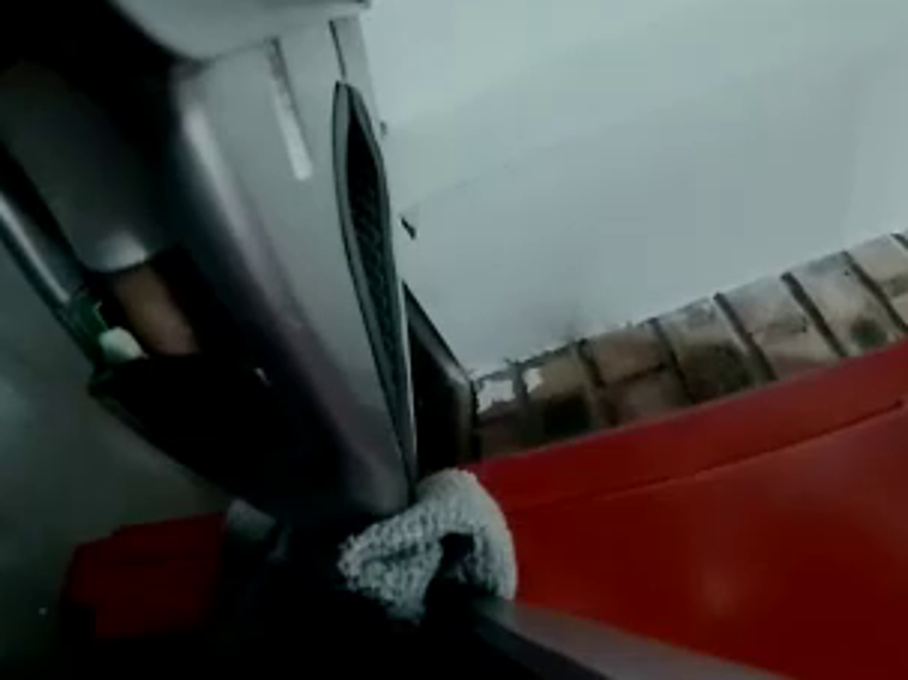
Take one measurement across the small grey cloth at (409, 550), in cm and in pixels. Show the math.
Actual size ≈ 3.3 cm
Endpoints: (335, 568), (507, 528)
Size in the image = √((507 - 335)² + (568 - 528)²) = 177 px
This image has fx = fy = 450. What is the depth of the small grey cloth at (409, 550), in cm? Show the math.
Distance from the camera = focal length × actual size / size in the image = 450 × 3.3 / 177 = 8.4 cm
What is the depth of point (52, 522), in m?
0.193
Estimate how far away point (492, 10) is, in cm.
31.8
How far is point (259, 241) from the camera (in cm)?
4.7
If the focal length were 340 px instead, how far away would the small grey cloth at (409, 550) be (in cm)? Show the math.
Distance from the camera = focal length × actual size / size in the image = 340 × 3.3 / 177 = 6.3 cm
